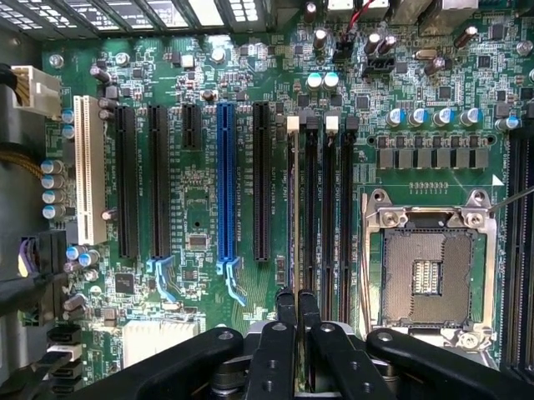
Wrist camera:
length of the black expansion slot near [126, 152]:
3.5 inches
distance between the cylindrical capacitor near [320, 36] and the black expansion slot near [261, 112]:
2.0 inches
